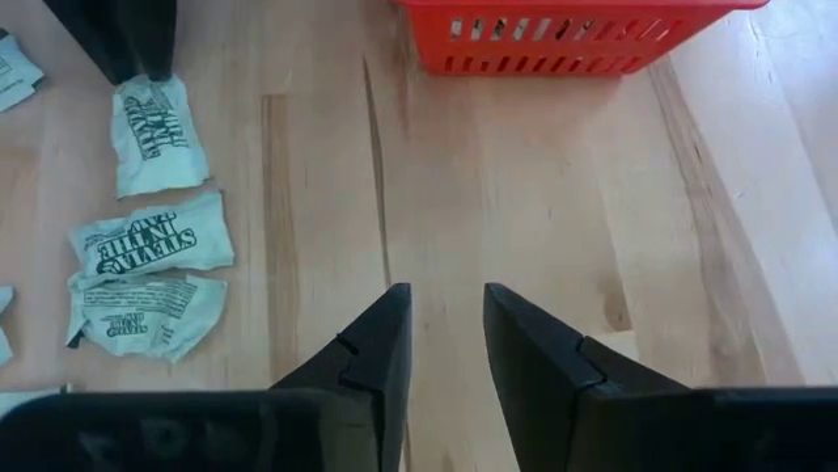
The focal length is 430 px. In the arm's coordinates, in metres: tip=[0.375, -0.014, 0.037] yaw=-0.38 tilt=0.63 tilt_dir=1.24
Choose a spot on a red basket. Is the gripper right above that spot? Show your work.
Red basket: pixel (481, 37)
Going straight down, the gripper lands at: (449, 320)
Gap right in the image ~ 0.011 m
Gap up in the image ~ 0.091 m
Image right, in the arm's axes = (cos(yaw), sin(yaw)) = (cos(-0.38), sin(-0.38)) = (0.929, -0.371)
Image up, in the arm's axes = (-sin(yaw), cos(yaw)) = (0.371, 0.929)
Move = gap right * image right + gap up * image up = 0.011 * (0.929, -0.371) + 0.091 * (0.371, 0.929) = (0.044, 0.080) m
New position = tip + move = (0.375, -0.014) + (0.044, 0.080) = (0.419, 0.066) m
Distance to move = sqrt(0.044**2 + 0.080**2) = 0.091 m
Lined up (within 0.02 m)? 0.091 >= 0.02, so no
